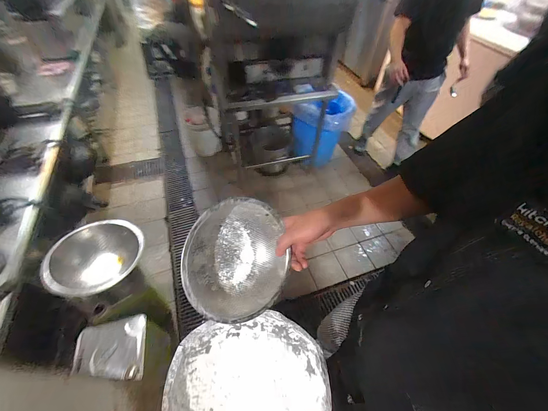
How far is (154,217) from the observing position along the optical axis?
178.7 cm

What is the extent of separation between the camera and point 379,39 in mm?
2063

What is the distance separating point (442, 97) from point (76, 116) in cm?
300.3

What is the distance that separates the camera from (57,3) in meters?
1.88

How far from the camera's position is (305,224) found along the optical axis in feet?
1.37

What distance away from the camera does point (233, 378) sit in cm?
45.5

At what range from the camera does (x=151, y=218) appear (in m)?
1.78

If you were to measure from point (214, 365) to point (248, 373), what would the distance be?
6.9cm

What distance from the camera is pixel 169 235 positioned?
1621 millimetres

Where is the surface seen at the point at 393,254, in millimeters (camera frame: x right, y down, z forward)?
(819, 336, 1645)

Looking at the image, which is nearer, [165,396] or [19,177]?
[165,396]

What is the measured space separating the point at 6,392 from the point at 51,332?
2.977 feet

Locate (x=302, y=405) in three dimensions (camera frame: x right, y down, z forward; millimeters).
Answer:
(50, 357, 427)

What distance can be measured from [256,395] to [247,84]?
4.355 feet

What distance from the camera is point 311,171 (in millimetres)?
2131

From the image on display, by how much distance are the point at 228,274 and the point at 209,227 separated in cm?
9.3

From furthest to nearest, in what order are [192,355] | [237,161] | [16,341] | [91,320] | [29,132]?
[237,161]
[29,132]
[91,320]
[16,341]
[192,355]

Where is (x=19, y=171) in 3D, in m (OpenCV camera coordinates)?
(-1.141, -0.152, 1.072)

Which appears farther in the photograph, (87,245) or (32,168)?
(32,168)

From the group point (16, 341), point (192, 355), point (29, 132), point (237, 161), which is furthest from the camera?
point (237, 161)

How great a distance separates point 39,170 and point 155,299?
0.85m

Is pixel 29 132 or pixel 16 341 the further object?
pixel 29 132

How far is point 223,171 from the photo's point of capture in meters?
2.03
